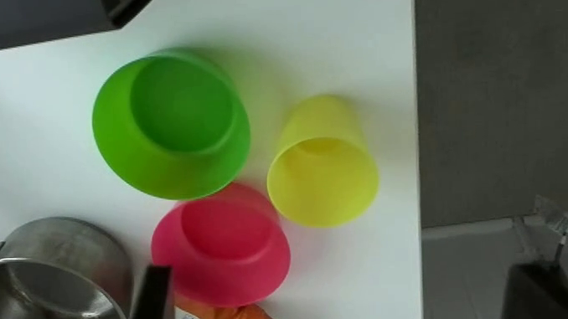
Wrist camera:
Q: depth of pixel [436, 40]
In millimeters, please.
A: About 1255 millimeters.
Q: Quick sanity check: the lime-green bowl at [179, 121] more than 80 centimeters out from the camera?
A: No.
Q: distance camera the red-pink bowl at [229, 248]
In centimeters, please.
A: About 55.3 centimeters.
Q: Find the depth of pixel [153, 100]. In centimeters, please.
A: About 49.0 centimeters.
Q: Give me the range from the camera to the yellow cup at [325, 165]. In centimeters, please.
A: About 50.6 centimeters.
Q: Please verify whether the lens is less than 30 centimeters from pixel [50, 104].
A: No.
